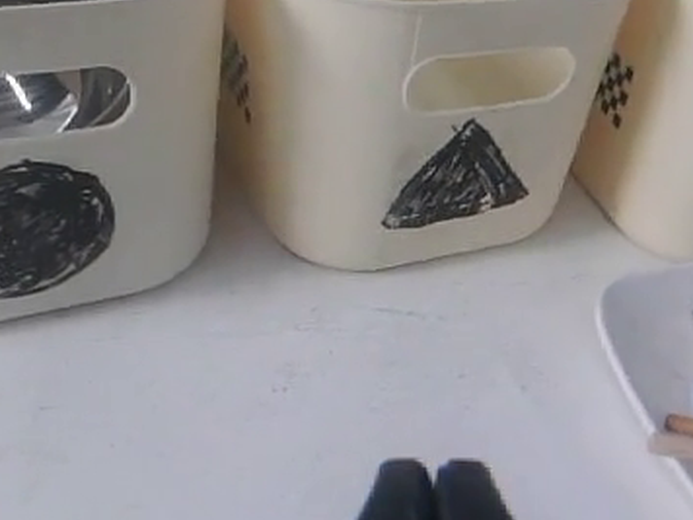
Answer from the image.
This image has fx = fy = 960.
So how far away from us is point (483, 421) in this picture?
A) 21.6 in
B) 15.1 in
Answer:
B) 15.1 in
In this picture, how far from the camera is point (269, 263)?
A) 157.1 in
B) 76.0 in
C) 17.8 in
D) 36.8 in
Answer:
C) 17.8 in
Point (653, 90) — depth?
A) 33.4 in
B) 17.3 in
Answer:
B) 17.3 in
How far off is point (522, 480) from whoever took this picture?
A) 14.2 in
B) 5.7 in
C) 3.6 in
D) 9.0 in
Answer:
A) 14.2 in
